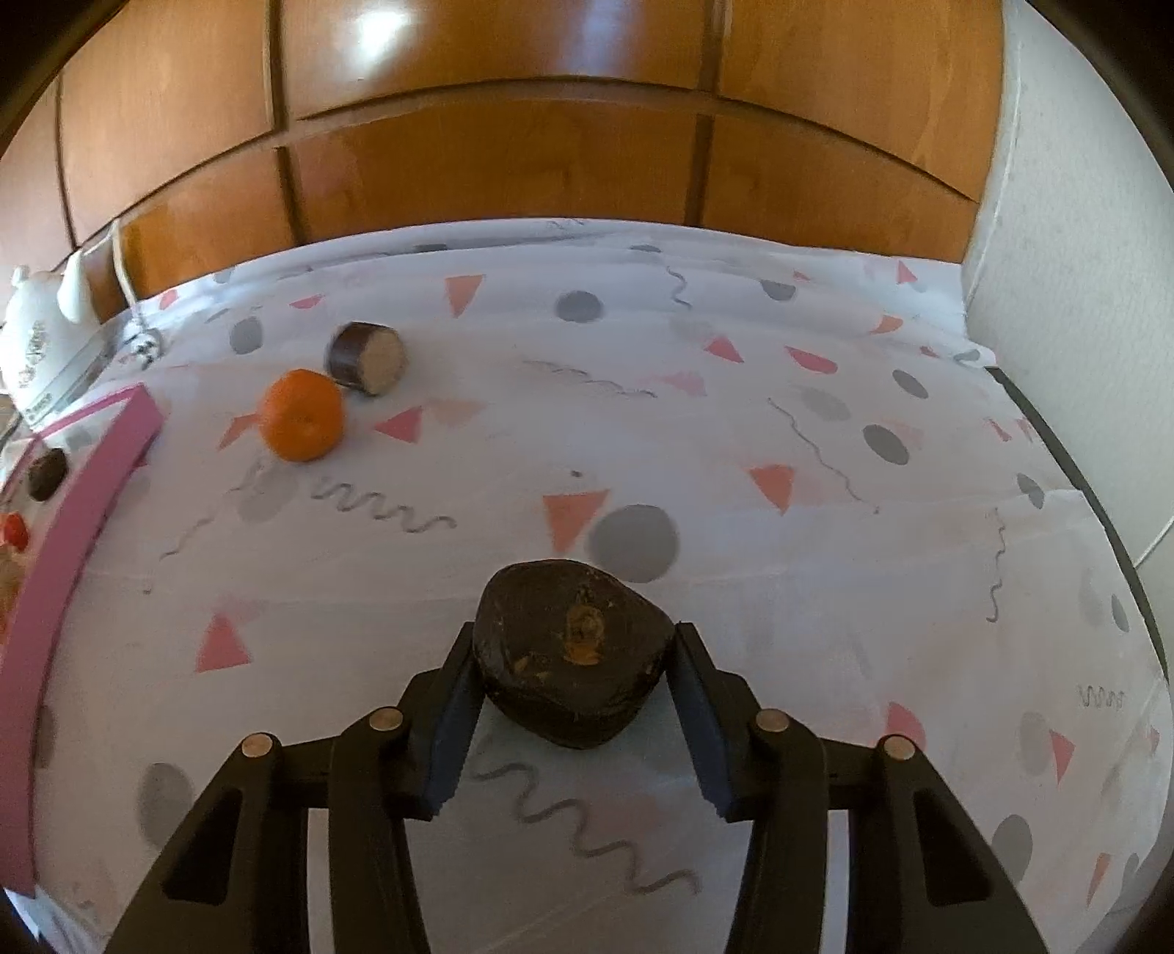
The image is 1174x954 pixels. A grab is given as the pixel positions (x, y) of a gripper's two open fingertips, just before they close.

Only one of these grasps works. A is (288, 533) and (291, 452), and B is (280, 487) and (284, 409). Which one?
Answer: B

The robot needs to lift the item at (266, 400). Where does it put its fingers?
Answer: [[269, 474], [355, 398]]

